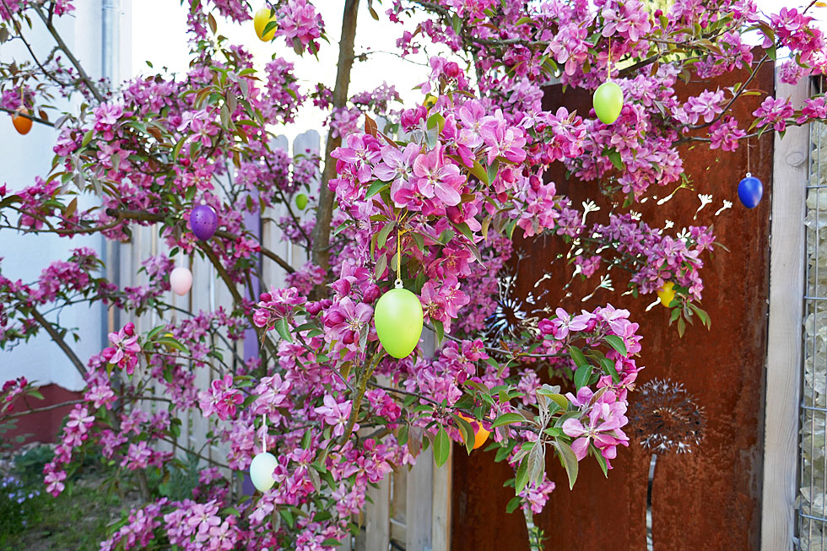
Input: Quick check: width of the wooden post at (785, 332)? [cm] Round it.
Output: 8 cm
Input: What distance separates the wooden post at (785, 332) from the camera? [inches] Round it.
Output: 87 in
